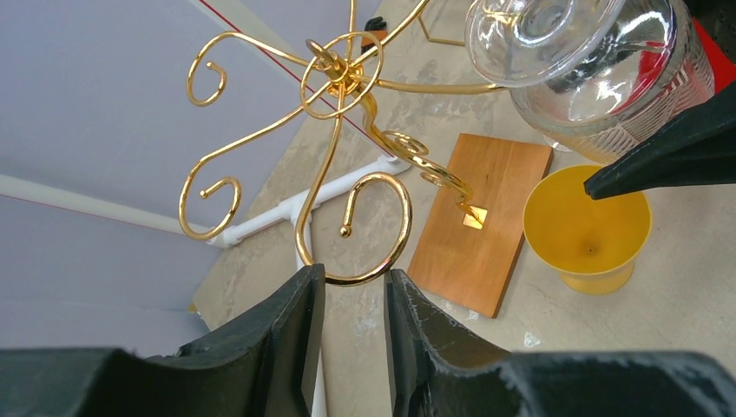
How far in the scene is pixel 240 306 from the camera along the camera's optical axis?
644 millimetres

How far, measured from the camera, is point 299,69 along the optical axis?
2.115 ft

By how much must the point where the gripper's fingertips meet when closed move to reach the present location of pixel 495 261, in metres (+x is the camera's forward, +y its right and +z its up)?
(0.283, 0.148, -0.033)

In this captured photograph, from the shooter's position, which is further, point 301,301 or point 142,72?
point 142,72

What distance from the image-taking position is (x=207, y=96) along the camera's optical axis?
0.56m

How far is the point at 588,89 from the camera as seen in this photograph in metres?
0.14

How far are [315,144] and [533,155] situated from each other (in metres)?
0.37

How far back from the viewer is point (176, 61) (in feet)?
1.69

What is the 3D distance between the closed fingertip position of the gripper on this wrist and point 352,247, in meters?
0.41

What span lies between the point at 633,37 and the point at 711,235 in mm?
328

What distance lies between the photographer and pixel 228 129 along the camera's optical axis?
0.61 meters

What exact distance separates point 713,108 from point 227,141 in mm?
615

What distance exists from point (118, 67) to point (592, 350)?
25.47 inches

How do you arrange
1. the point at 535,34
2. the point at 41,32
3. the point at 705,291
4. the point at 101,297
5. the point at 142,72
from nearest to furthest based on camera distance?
the point at 535,34, the point at 705,291, the point at 41,32, the point at 142,72, the point at 101,297

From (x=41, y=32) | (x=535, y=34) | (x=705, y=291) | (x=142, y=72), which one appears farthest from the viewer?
(x=142, y=72)

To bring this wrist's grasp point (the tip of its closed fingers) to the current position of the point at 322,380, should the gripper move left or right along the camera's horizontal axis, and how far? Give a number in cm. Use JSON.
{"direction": "left", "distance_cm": 6.3}

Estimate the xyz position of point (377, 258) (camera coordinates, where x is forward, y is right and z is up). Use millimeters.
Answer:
(532, 4, -66)

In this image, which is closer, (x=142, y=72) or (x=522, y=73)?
(x=522, y=73)

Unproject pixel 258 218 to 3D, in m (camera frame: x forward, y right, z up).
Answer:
(0.644, -0.200, -0.011)

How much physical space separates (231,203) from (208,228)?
5.9 centimetres

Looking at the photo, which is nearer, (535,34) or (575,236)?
(535,34)

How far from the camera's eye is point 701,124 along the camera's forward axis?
0.14 m

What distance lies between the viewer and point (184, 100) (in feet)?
1.79

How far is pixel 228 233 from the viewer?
2.199 feet

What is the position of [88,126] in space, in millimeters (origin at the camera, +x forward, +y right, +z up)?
(484, -374, 112)

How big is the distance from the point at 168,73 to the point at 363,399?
1.691 feet

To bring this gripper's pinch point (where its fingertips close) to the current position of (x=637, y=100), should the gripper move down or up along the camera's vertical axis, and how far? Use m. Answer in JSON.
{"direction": "up", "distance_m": 0.067}
